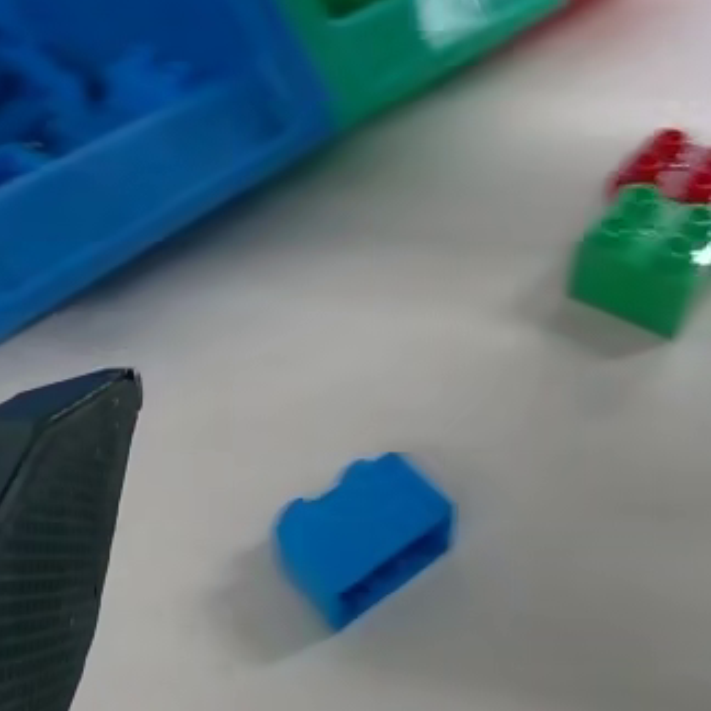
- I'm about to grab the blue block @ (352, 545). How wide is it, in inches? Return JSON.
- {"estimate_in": 0.9}
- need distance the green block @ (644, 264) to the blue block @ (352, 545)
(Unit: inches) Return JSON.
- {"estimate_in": 4.4}
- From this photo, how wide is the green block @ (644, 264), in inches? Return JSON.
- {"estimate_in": 1.3}
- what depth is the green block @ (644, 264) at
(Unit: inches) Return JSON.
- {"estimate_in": 8.9}
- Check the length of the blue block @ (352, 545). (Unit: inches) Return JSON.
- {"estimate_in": 1.3}
